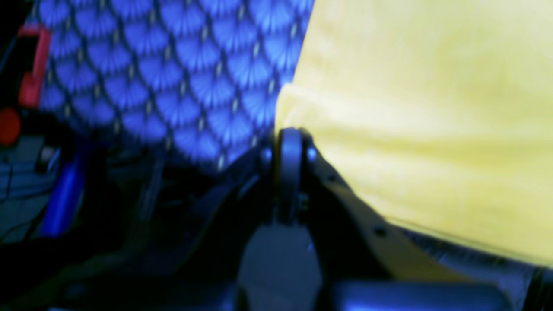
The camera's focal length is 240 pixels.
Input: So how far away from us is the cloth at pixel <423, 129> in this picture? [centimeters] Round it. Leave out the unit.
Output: 16
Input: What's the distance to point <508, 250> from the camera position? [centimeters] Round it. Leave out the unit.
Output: 16
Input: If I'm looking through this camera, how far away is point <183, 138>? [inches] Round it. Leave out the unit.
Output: 6
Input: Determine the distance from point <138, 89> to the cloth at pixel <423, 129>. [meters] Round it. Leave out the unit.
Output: 0.20
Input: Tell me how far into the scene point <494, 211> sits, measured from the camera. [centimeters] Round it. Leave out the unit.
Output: 16
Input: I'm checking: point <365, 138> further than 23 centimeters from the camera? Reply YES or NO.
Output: NO
